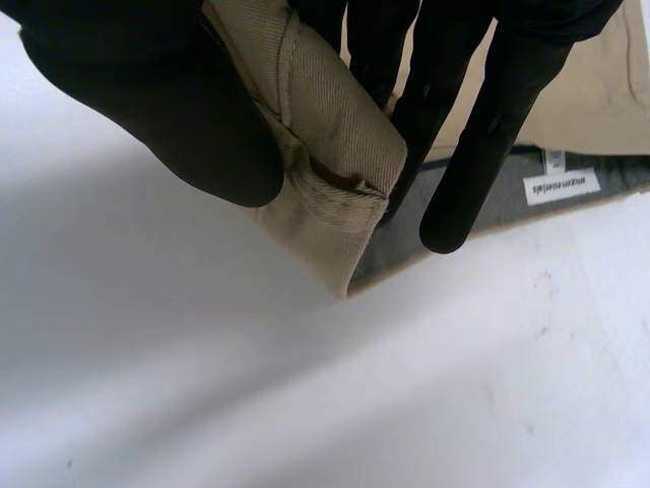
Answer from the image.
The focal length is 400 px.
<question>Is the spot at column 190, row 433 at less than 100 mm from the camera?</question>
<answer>no</answer>
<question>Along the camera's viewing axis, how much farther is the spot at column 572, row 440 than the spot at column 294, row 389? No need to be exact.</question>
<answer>46 mm</answer>
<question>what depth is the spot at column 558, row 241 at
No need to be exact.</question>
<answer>256 mm</answer>
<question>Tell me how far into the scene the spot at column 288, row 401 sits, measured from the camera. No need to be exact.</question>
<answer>189 mm</answer>
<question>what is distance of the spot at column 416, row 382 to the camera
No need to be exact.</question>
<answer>208 mm</answer>
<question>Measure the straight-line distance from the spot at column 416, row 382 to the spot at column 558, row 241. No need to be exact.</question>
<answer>135 mm</answer>
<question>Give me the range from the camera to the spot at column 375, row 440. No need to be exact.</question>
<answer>197 mm</answer>
